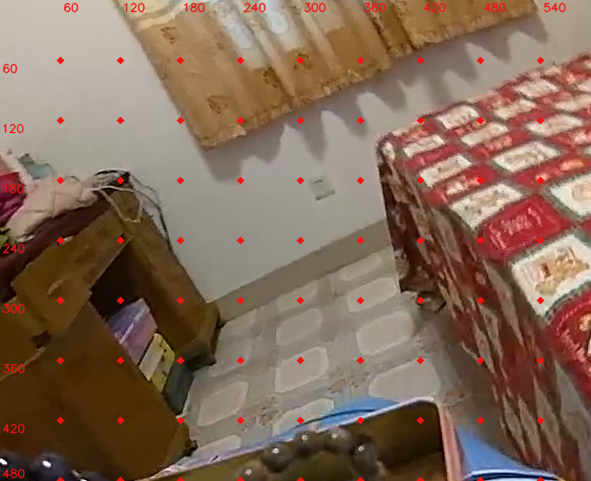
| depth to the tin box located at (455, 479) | 17 centimeters |
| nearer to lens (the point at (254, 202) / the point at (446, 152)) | The point at (446, 152) |
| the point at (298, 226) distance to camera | 213 centimeters |
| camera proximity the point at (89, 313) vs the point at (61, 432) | The point at (61, 432) |
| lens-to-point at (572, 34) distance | 184 centimeters |
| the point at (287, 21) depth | 181 centimeters |
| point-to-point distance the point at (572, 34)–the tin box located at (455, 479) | 226 centimeters |
